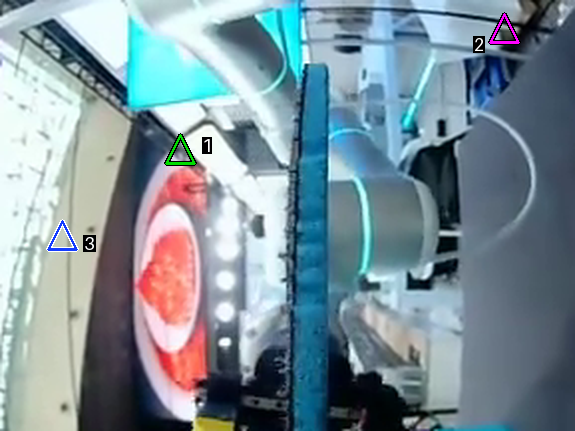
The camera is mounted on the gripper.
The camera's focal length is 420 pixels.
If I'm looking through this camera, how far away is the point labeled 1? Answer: Estimated at 6.41 meters.
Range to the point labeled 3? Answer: 5.27 meters from the camera.
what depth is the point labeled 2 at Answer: The depth is 1.80 meters.
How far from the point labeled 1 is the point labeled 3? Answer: My estimate is 2.21 meters.
